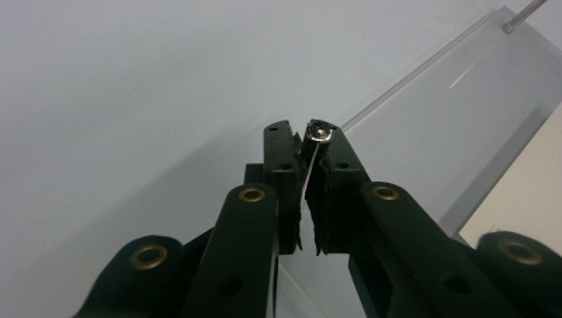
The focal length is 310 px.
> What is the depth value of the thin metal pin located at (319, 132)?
Around 3.6 in.
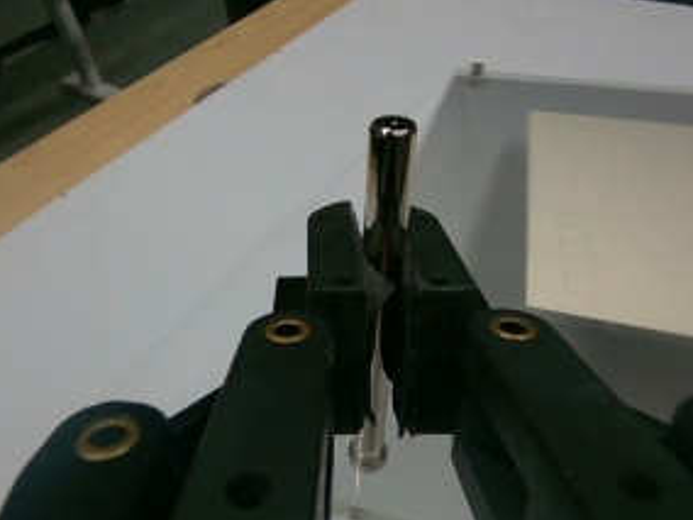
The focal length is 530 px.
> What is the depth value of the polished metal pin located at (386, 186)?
Around 3.6 in.
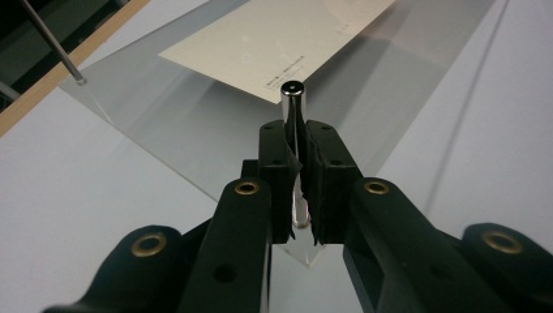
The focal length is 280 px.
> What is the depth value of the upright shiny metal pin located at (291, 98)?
Around 3.9 in.
